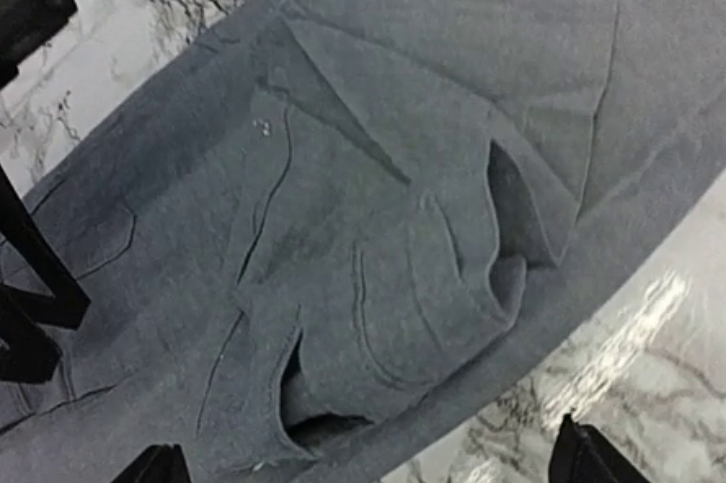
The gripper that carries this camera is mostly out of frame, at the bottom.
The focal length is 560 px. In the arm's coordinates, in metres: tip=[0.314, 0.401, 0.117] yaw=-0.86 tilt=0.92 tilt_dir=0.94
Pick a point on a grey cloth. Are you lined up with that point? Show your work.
Grey cloth: pixel (493, 36)
Where the gripper would land if it went straight down: (440, 452)
Offset right in the picture: about 0.037 m
Offset up in the picture: about 0.159 m
Picture right, in the arm's axes = (cos(yaw), sin(yaw)) = (cos(-0.86), sin(-0.86)) = (0.652, -0.758)
Picture up, in the arm's axes = (-sin(yaw), cos(yaw)) = (0.758, 0.652)
Move = offset right * picture right + offset up * picture up = 0.037 * (0.652, -0.758) + 0.159 * (0.758, 0.652) = (0.145, 0.076) m
New position = tip + move = (0.314, 0.401) + (0.145, 0.076) = (0.459, 0.477) m
Length of the move = sqrt(0.145^2 + 0.076^2) = 0.164 m
Lined up (within 0.02 m)? 0.164 >= 0.02, so no
